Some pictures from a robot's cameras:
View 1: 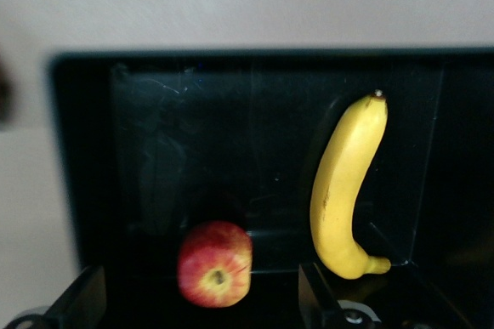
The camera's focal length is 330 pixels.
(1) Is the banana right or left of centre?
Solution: right
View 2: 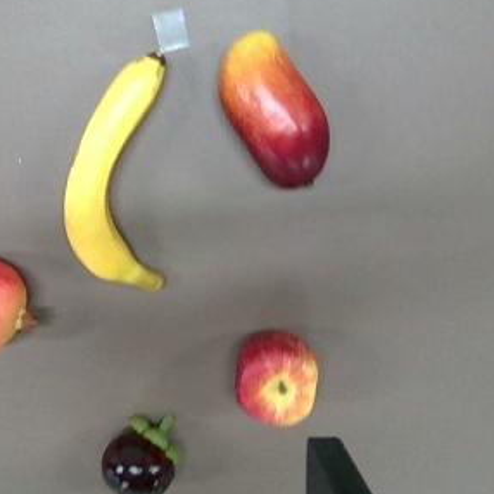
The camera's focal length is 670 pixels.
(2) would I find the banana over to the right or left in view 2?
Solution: left
